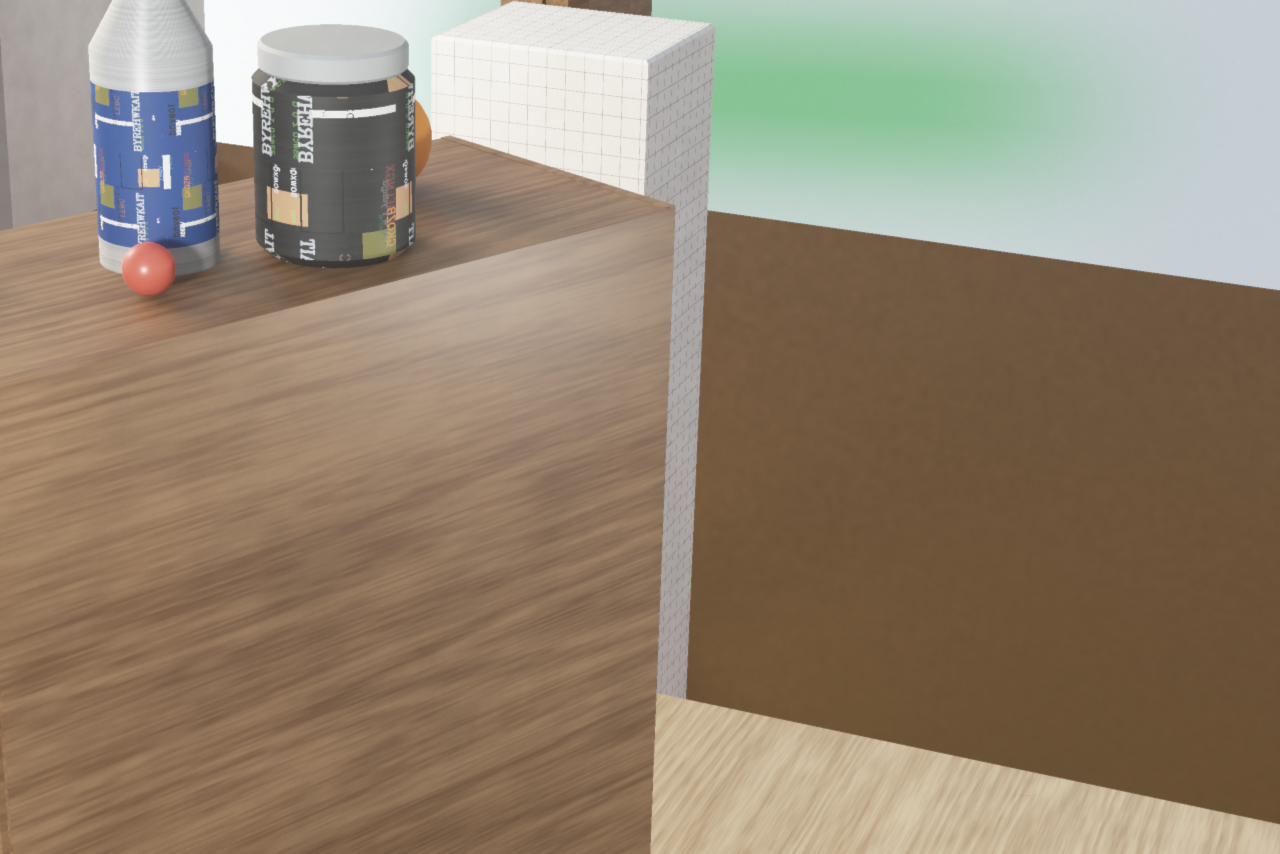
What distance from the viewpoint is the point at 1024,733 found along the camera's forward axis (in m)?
3.642

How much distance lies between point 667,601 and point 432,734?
1.572 metres

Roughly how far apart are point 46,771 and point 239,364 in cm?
21.9

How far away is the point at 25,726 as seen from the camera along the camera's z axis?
1146 mm

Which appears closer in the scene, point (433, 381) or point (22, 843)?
point (22, 843)

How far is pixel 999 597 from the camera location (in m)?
4.085

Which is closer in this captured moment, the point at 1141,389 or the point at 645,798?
the point at 645,798

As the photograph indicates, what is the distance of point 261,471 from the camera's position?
1.207 meters

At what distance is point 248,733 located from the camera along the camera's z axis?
125.2cm

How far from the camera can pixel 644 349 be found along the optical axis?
1389 mm

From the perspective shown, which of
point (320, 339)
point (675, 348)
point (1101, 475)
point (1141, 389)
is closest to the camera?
point (320, 339)

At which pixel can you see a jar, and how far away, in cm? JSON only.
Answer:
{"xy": [334, 145], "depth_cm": 122.0}

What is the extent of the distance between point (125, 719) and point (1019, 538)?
10.718 feet

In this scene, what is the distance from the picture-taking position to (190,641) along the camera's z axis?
1205mm

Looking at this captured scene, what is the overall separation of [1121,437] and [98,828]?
3.808m

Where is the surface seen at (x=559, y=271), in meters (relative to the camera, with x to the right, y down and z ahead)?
(-0.044, -0.086, 1.319)

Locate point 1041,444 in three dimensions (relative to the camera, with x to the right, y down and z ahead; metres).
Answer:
(0.797, 0.035, 4.745)

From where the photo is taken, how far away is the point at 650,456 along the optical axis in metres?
1.420
